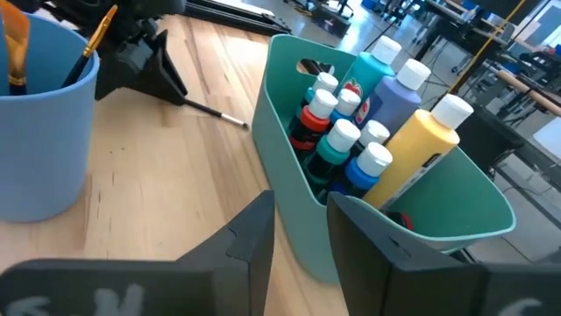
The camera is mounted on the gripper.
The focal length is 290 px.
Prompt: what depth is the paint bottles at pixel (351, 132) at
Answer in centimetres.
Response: Estimated at 27 cm.

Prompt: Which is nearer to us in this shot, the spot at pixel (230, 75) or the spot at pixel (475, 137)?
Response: The closer one is the spot at pixel (230, 75).

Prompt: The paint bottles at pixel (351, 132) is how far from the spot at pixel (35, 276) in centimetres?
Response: The distance is about 26 cm.

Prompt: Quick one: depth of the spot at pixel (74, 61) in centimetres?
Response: Roughly 18 cm from the viewpoint.

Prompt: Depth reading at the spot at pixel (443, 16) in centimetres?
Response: Close to 228 cm.

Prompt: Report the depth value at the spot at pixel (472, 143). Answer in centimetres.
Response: Close to 209 cm.

